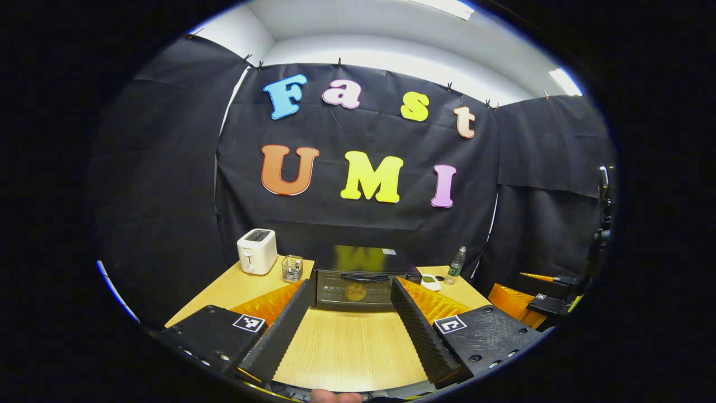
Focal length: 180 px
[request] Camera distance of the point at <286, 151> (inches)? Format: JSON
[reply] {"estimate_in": 34.3}
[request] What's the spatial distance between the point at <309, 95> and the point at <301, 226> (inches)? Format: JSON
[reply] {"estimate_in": 34.3}
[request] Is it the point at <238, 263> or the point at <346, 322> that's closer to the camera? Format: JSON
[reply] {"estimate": "point at <346, 322>"}
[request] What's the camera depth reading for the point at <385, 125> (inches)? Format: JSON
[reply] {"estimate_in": 35.6}
